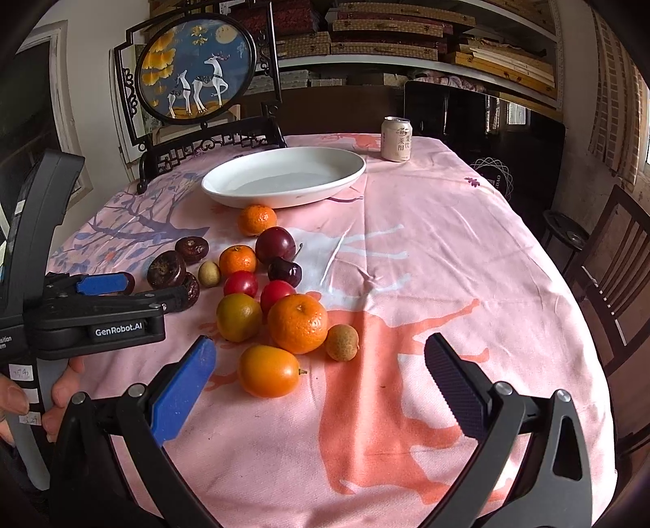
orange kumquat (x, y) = x=269, y=372
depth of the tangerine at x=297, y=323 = 15 centimeters
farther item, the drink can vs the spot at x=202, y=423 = the drink can
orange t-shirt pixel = not in this picture
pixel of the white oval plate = x=284, y=198
